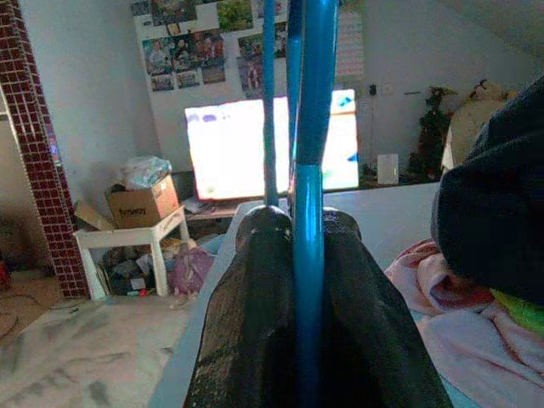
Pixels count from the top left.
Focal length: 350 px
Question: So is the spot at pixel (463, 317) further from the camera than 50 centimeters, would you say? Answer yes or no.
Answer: no

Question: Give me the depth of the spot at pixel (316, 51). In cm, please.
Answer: roughly 6.2 centimeters

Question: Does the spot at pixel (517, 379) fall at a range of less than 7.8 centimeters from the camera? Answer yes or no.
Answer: no

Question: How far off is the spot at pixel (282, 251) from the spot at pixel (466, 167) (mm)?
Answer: roughly 225 millimeters

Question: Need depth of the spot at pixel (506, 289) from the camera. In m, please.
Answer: roughly 0.215 meters

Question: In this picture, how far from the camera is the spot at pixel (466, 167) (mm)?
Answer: roughly 247 millimeters

